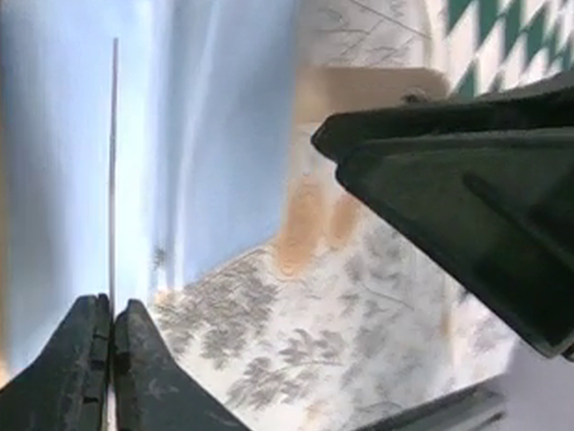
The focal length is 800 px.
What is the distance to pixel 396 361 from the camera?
489 millimetres

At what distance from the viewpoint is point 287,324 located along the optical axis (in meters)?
0.347

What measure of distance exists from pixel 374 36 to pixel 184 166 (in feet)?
0.465

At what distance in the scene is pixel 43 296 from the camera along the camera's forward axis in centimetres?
19.4

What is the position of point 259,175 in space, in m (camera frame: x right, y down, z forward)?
(-0.010, -0.014, 0.277)

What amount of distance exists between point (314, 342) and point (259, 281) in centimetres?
7.4

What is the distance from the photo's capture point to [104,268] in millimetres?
215

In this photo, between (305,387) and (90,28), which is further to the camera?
(305,387)

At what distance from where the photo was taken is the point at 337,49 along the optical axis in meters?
0.321

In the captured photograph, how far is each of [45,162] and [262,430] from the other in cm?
20.7

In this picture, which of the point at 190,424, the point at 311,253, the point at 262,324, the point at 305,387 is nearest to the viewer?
the point at 190,424

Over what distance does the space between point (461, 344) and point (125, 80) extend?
45.4 cm

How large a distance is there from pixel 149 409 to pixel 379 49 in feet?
0.945

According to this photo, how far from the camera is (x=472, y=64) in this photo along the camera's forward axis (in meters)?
0.463

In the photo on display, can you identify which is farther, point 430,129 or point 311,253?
point 311,253

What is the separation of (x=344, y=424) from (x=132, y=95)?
0.934 feet

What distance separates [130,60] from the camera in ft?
0.663

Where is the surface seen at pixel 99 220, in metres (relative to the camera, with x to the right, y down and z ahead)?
(-0.050, 0.001, 0.207)

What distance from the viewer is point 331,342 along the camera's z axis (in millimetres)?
395

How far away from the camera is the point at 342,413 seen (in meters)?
0.434

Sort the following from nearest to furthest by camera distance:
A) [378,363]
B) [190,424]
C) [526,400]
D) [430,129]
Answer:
[190,424] < [430,129] < [378,363] < [526,400]

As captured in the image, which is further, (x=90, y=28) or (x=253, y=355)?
(x=253, y=355)

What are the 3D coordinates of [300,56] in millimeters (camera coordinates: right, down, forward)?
(3, -58, 297)
